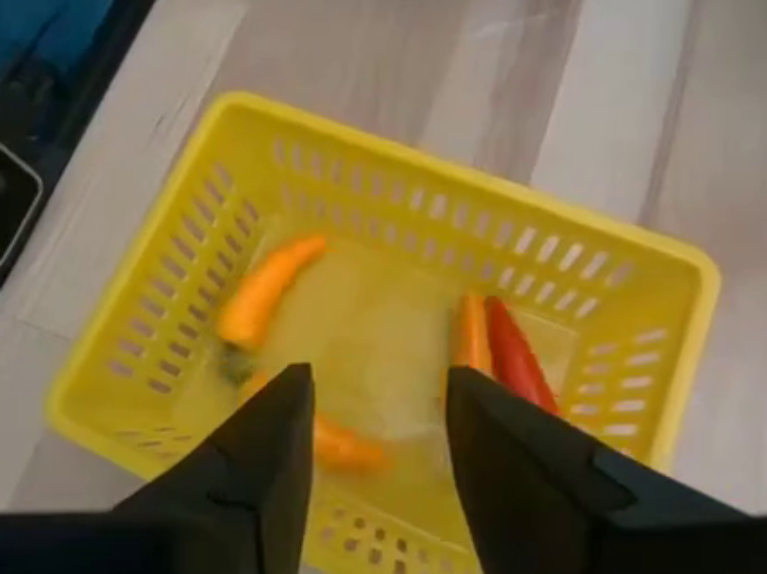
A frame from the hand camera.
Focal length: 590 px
Input: Left/right offset of the orange carrot at [246, 314] with respect to the end effector?
[A] right: 3.9 cm
[B] left: 3.9 cm
Output: B
Input: Along the line the hand is pointing, how far ahead of the fingertips does the orange carrot at [246, 314] lie?
[A] 6.3 cm
[B] 9.1 cm
Output: B
Input: Robot, how far are your fingertips from the red pepper?
[A] 17.3 cm
[B] 9.6 cm
Output: B
